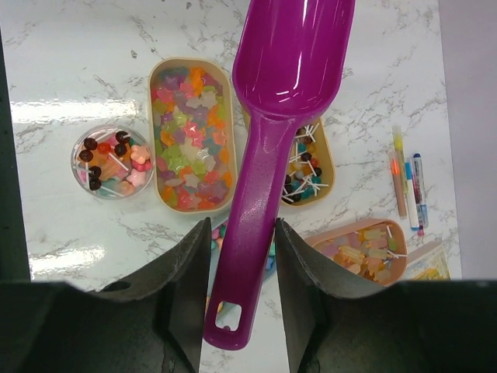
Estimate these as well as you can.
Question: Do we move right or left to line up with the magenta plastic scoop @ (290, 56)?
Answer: Looks like right.

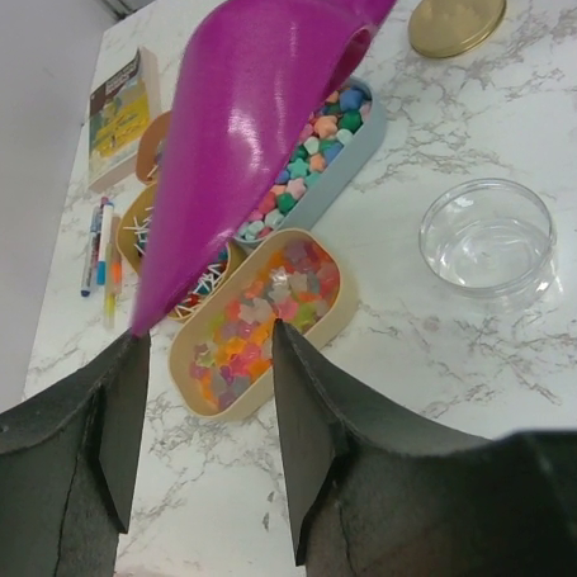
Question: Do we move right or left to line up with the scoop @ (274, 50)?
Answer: Looks like right.

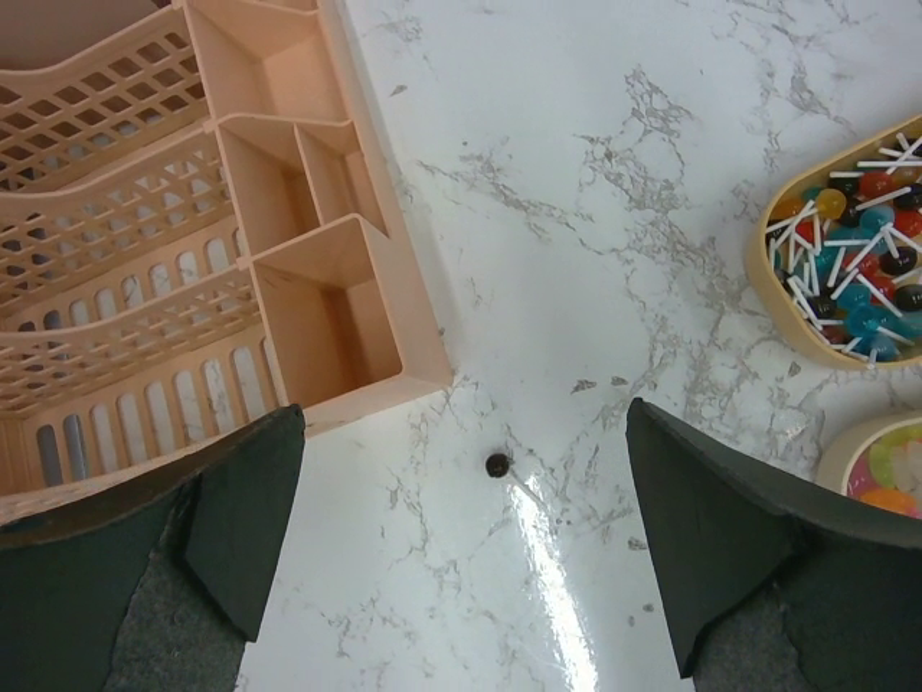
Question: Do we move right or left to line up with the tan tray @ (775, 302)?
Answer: Looks like right.

